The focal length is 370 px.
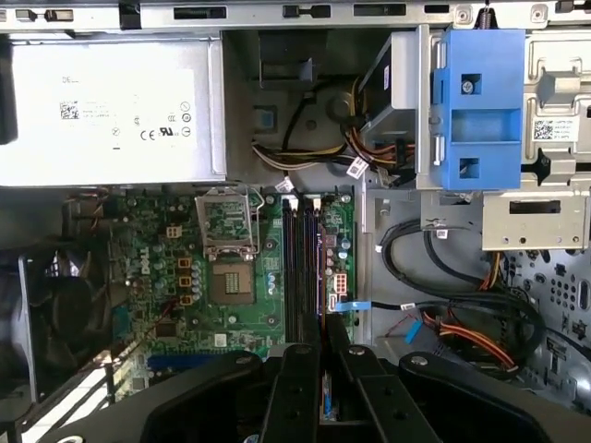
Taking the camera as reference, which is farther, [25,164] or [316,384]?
[25,164]

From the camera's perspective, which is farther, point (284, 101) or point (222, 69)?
point (284, 101)

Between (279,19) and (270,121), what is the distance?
0.163 meters

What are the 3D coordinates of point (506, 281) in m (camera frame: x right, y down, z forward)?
(0.206, 0.054, 0.354)

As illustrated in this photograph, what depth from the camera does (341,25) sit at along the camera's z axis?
187 millimetres

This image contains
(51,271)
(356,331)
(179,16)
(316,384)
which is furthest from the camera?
(356,331)

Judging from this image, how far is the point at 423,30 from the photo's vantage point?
0.616ft

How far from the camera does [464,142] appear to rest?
189mm

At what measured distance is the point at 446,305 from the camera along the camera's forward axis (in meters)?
0.352

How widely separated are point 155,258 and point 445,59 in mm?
295

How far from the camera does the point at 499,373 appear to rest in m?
0.287

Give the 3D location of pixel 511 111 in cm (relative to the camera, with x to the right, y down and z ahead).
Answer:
(11.4, -6.1, 19.1)

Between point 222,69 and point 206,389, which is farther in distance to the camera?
point 222,69

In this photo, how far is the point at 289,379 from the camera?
9.6 centimetres

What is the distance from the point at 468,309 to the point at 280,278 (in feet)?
0.624

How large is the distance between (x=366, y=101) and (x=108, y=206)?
24.4 cm

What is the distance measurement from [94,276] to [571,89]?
0.338 meters

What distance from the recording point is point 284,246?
1.137 ft

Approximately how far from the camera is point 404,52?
195 mm

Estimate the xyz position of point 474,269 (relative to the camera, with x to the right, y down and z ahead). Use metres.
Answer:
(0.180, 0.044, 0.368)

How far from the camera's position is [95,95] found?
199 mm

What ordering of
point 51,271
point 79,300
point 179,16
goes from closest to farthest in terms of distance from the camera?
point 179,16 → point 51,271 → point 79,300

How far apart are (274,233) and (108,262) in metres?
0.147
